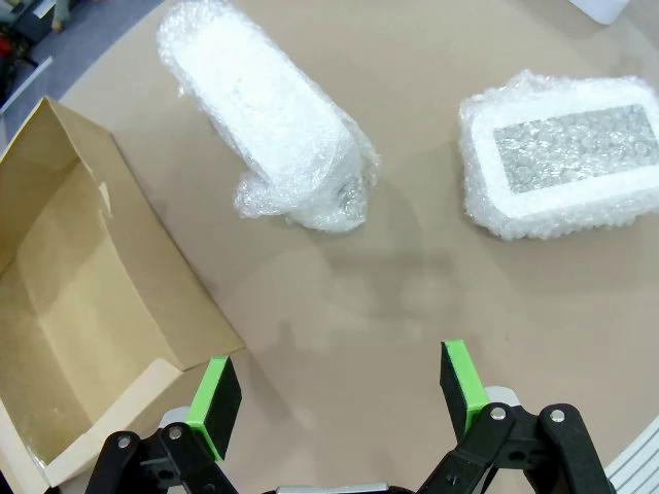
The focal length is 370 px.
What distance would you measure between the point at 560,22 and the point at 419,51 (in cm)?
14.2

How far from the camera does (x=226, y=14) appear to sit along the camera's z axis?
198 millimetres

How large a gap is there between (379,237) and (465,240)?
0.06m

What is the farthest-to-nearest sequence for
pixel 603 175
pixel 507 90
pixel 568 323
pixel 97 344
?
pixel 97 344 → pixel 568 323 → pixel 507 90 → pixel 603 175

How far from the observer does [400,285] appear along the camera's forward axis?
0.799 feet

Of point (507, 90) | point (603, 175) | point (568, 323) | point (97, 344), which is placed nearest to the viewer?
point (603, 175)

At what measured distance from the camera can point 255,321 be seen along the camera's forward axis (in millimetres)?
257

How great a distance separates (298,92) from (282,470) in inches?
9.93

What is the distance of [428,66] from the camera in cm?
25.5

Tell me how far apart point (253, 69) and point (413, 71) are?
5.08 inches

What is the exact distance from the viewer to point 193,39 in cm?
20.0

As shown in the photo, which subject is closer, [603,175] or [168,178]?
[603,175]

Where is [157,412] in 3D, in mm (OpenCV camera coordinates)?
(-101, 92, 186)

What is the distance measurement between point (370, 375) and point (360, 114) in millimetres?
183

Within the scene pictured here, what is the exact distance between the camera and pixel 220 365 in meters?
0.13

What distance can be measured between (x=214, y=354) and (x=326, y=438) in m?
0.10

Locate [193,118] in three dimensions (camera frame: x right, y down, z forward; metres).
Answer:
(-0.116, -0.111, 0.283)

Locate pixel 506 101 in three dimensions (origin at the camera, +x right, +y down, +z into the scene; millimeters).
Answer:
(102, -89, 191)

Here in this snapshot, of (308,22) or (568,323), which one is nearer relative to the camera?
(568,323)

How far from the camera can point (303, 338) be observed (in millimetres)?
250

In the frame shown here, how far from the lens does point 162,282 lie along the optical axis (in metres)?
0.21

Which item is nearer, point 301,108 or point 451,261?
point 301,108

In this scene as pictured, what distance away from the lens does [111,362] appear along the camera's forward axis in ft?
0.89
